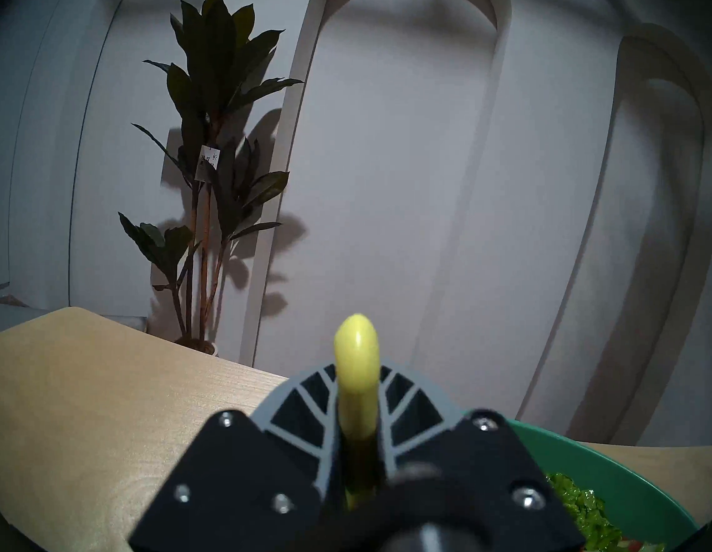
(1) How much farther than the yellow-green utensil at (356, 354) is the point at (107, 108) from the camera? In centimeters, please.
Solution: 132 cm.
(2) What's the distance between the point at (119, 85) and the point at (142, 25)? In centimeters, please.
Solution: 35 cm.
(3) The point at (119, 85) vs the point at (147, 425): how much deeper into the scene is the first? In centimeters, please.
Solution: 115 cm.
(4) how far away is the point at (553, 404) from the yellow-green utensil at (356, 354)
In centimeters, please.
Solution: 186 cm.
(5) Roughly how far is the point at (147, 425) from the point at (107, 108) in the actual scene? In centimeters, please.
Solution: 197 cm.
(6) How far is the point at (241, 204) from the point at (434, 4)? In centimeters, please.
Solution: 124 cm.
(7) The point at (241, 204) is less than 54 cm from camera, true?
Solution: Nope.
